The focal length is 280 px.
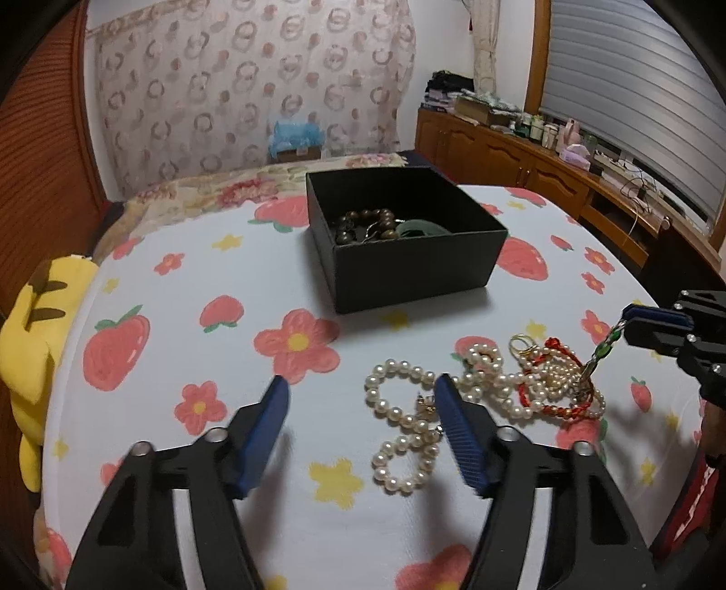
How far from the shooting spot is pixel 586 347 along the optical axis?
178mm

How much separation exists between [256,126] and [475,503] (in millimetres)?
2136

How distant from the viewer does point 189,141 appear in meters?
1.394

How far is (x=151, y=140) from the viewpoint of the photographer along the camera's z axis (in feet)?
4.061

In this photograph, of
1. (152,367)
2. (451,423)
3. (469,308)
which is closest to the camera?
(451,423)

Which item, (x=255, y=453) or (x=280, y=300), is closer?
(x=255, y=453)

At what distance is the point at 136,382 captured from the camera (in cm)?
14.1

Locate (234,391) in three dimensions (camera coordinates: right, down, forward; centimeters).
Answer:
(-7.5, 4.9, 14.7)

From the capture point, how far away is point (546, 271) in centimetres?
24.2

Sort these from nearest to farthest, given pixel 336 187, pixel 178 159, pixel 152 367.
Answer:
pixel 152 367
pixel 336 187
pixel 178 159

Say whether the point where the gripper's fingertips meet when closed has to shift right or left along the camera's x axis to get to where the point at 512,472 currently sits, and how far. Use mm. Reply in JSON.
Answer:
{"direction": "right", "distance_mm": 41}

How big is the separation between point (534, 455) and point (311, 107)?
2.156 m

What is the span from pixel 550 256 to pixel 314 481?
31.4 centimetres

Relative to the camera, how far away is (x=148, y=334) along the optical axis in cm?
16.9

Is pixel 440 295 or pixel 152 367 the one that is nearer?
pixel 152 367

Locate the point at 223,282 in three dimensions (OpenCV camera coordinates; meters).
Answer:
(-0.114, -0.022, 0.210)

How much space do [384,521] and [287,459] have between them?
0.057 meters

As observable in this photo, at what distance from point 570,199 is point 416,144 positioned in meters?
1.465

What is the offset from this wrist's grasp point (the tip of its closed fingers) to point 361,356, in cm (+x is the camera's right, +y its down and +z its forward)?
(0.0, -0.6, 3.9)

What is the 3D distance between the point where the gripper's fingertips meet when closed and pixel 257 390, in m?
0.065

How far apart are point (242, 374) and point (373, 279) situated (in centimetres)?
10.0

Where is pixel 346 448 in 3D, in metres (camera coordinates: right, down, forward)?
(-0.008, 0.071, 0.130)

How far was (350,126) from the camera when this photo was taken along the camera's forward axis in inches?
69.08

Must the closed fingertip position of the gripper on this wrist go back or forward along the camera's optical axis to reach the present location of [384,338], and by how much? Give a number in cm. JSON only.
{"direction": "forward", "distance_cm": 4.9}

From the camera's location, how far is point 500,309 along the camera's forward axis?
20.2 centimetres

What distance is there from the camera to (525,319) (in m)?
0.197

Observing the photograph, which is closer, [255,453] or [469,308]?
[255,453]
